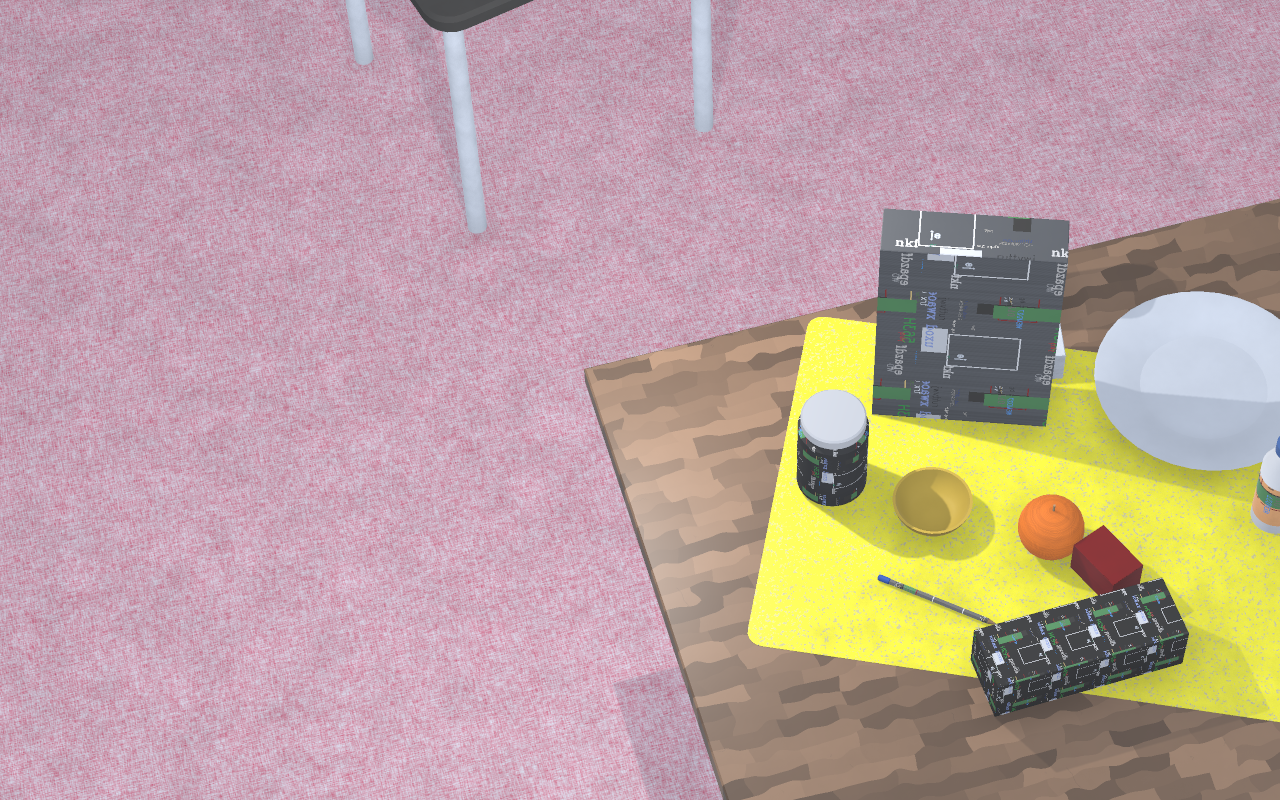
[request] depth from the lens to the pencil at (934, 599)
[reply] about 10.4 ft
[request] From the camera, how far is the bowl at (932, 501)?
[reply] about 10.7 ft
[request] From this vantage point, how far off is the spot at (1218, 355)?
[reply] about 11.0 ft
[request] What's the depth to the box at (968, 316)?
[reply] about 10.4 ft
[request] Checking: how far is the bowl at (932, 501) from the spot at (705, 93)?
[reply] about 4.1 ft
